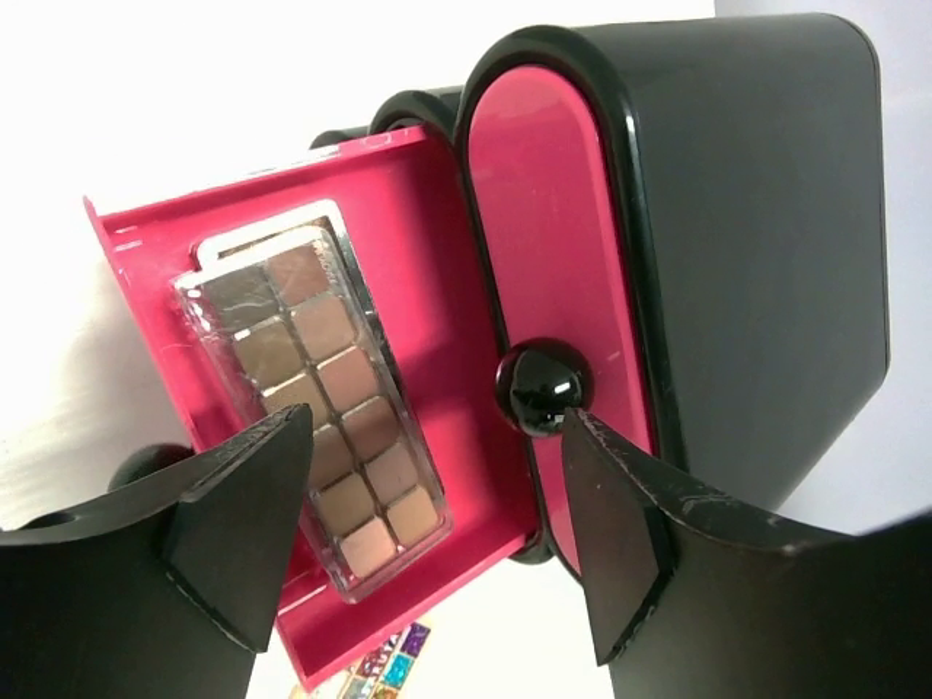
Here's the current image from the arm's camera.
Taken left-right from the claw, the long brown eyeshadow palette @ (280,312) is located 5.0 centimetres left.
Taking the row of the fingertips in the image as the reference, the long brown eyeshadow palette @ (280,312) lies above it.
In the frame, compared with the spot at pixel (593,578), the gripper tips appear higher.
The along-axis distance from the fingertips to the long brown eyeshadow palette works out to 4.2 centimetres.
